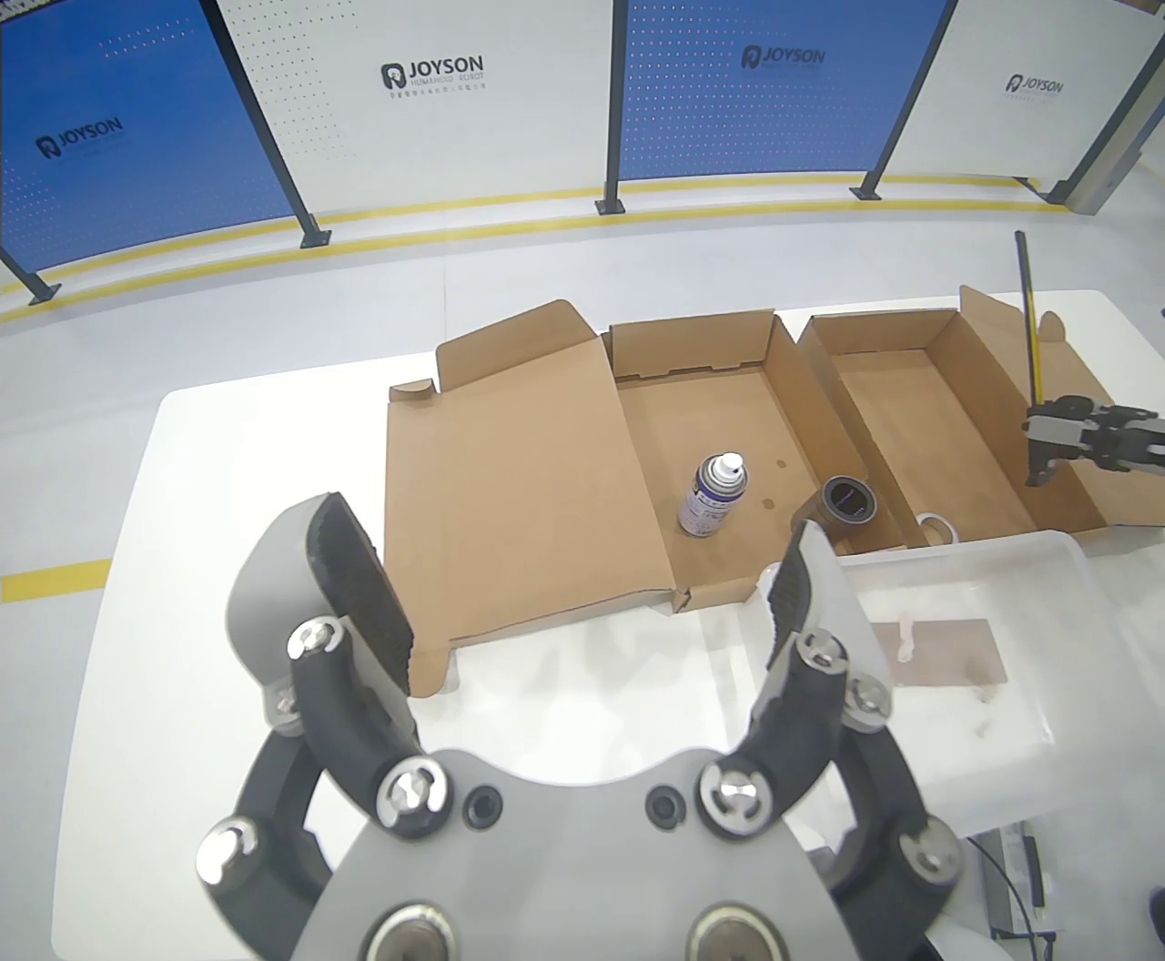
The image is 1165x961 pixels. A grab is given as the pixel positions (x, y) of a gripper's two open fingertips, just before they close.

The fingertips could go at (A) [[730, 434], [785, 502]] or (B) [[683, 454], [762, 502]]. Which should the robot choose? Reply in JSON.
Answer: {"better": "B", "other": "misses"}

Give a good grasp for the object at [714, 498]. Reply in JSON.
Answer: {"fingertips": [[691, 450], [742, 522]]}

